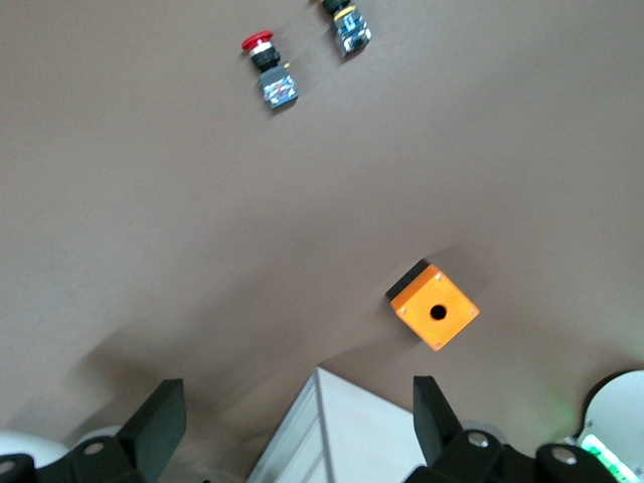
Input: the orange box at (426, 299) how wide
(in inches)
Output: 3.8 in
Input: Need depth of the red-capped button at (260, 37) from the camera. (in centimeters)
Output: 41.7 cm
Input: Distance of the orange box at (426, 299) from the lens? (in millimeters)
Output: 466 mm
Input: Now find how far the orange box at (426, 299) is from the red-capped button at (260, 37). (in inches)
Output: 13.8 in
